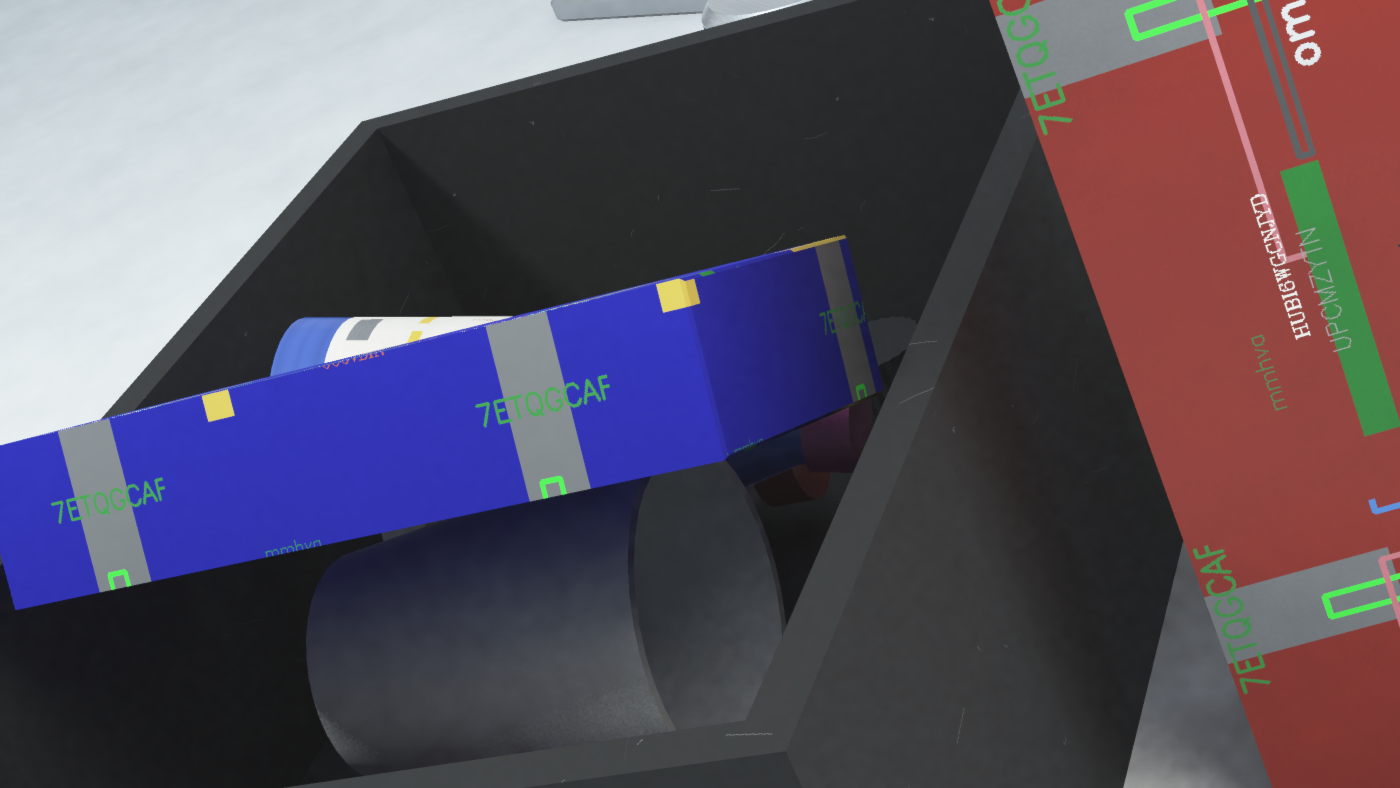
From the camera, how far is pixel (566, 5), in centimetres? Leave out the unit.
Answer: 131.5
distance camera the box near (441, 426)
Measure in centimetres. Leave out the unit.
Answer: 58.5
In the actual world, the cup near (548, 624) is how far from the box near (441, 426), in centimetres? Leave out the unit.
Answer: 7.7
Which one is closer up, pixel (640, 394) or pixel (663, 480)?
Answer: pixel (640, 394)
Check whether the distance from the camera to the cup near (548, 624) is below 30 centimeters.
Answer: no
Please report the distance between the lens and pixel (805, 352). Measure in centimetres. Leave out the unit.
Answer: 60.6
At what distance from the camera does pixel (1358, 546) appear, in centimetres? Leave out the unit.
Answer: 55.3
